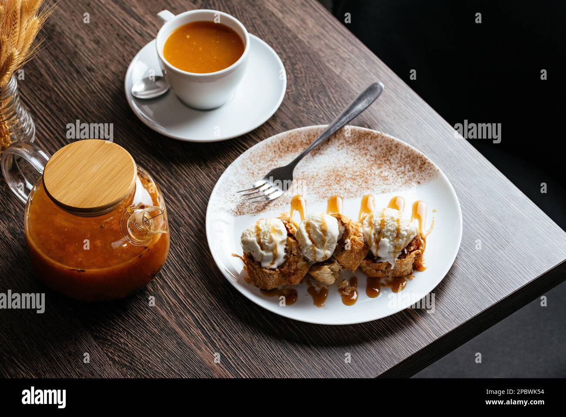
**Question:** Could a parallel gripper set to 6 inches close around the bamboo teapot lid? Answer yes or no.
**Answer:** yes

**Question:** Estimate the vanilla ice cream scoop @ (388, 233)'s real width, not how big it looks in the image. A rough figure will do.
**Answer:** 2 inches

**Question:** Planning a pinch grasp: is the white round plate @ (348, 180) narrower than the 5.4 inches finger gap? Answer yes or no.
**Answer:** no

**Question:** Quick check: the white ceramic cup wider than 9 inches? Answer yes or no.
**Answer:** no

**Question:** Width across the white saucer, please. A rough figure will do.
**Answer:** 7 inches

